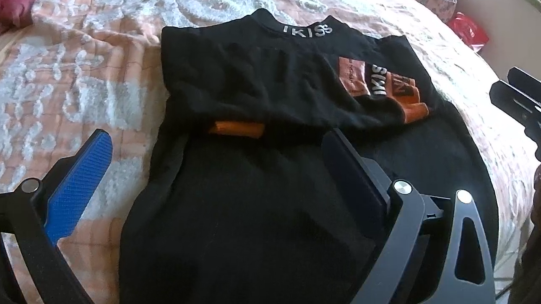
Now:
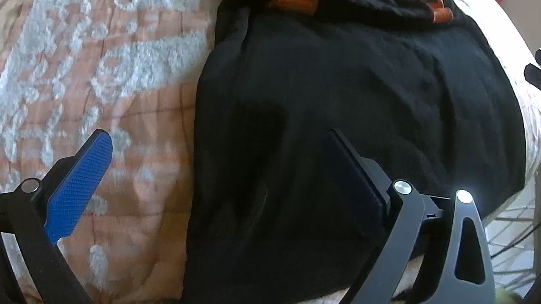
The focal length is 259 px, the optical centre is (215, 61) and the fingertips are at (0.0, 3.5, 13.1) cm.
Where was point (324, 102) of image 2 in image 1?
[246, 256]
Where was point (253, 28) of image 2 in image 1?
[187, 163]
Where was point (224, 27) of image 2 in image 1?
[158, 161]
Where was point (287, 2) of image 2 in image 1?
[228, 129]
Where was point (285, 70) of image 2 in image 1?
[209, 220]
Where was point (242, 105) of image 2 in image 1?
[160, 257]
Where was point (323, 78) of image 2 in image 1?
[250, 229]
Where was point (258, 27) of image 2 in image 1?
[193, 162]
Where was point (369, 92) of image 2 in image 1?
[301, 242]
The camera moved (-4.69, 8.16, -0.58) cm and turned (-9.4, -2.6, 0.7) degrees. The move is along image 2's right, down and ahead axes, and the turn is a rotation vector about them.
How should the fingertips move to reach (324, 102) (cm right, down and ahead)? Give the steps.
Same point in image 1: (246, 256)
Lens distortion: too large to triangulate
Depth ≈ 16.9 cm
Right of the camera ≈ 7.7 cm
Down from the camera ≈ 2.9 cm
From the fingertips = (right, down, depth) − fingertips = (7.7, 2.9, 16.9) − (0.0, 3.5, 13.1) = (7.7, -0.6, 3.8) cm
Would closing now pinch that exact spot? no
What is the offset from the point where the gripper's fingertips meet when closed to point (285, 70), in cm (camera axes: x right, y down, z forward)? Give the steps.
Same point in image 1: (209, 220)
Lens distortion: too large to triangulate
Depth ≈ 18.6 cm
Right of the camera ≈ 5.2 cm
Down from the camera ≈ 0.6 cm
From the fingertips = (right, down, depth) − fingertips = (5.2, 0.6, 18.6) − (0.0, 3.5, 13.1) = (5.2, -2.9, 5.5) cm
Would closing now pinch that exact spot? no
